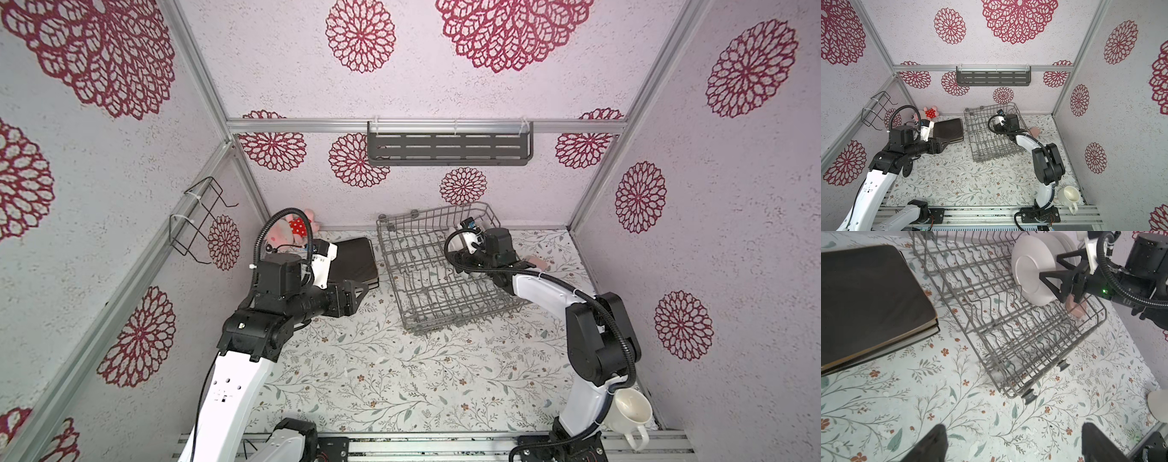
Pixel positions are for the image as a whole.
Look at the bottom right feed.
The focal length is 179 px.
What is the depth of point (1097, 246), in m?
0.322
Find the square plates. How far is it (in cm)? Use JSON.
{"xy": [848, 302], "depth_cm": 31.5}
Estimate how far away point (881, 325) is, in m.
0.322
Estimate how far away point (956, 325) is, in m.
0.442
